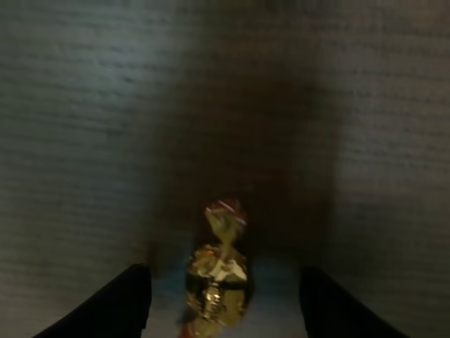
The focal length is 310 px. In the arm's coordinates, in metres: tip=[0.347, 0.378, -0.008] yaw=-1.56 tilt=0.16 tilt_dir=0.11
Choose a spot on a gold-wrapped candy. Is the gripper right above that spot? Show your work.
Gold-wrapped candy: at (216, 275)
Where the gripper would land: (229, 266)
Error right in the picture: about -0.003 m
Error up in the picture: about 0.008 m (measured in the arm's xy plane; from this camera angle, the point appears below the landing spot)
Picture right, in the arm's axes = (cos(yaw), sin(yaw)) = (cos(-1.56), sin(-1.56)) = (0.011, -1.000)
Picture up, in the arm's axes = (-sin(yaw), cos(yaw)) = (1.000, 0.011)
Move = error right * picture right + error up * picture up = -0.003 * (0.011, -1.000) + 0.008 * (1.000, 0.011) = (0.008, 0.003) m
Goal = tip + move = (0.347, 0.378) + (0.008, 0.003) = (0.355, 0.381) m
Distance to move = sqrt(0.008^2 + 0.003^2) = 0.009 m
Lined up (within 0.02 m)? 0.009 < 0.02, so yes
